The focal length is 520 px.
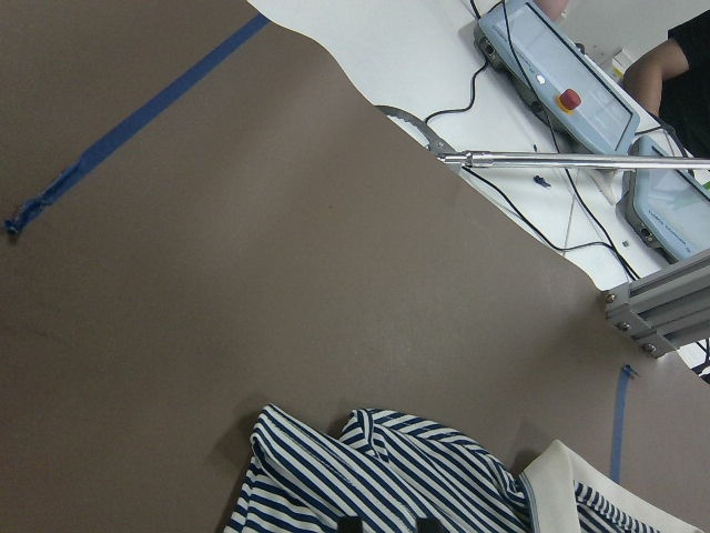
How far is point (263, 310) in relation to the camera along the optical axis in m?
0.287

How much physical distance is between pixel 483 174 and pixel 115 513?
1.763 ft

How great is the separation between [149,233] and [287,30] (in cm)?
21.4

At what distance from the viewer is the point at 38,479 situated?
205 millimetres

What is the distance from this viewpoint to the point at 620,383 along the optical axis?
42.1 centimetres

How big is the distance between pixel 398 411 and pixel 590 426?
0.565ft

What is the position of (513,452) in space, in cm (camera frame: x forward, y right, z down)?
(33.7, 10.3, 12.0)

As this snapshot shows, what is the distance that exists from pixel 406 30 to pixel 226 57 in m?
0.415

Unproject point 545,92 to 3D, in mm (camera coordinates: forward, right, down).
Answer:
(745, 274, -255)

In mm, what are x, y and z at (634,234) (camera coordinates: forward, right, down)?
(766, 414, -51)

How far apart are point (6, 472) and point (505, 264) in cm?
34.2

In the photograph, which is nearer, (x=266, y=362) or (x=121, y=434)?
(x=121, y=434)

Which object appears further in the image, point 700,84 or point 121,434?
point 700,84

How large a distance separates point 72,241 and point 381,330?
177 millimetres

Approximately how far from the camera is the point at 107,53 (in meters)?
0.307

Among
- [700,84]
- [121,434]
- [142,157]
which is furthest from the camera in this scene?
[700,84]

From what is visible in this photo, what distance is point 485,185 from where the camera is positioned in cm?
62.6

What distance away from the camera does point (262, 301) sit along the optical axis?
0.289 metres

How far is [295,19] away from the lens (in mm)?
588

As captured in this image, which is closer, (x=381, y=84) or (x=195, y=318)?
(x=195, y=318)

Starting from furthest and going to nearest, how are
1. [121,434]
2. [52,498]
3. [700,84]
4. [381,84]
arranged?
[700,84] > [381,84] > [121,434] > [52,498]

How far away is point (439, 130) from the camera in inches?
25.08

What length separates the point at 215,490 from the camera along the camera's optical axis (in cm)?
23.7
